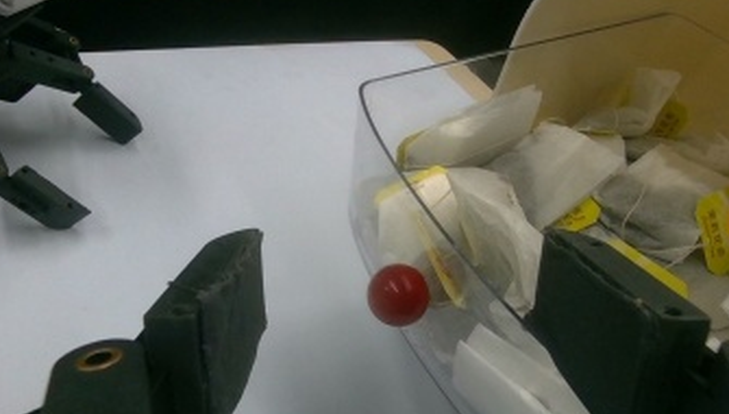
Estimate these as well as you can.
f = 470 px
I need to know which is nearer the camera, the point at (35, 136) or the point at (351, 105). It looks like the point at (35, 136) is nearer.
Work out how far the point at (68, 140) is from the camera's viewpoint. The depth is 0.314 m.
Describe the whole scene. Two dark gripper fingers reach over a white tabletop, with a red ball between them beside a clear container. The container holds many pale pouches that look like tea bags, some with yellow tags. Parts of another dark gripper show at the left, and the background is dark.
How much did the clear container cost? The photo can't show that.
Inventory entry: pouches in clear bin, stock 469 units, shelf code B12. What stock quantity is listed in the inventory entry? The listed stock is 469 units.
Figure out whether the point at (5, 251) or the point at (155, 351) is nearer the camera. The point at (155, 351), I think.
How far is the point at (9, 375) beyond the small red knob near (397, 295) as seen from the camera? My estimate is 0.077 m.
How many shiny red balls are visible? There is one shiny red ball.
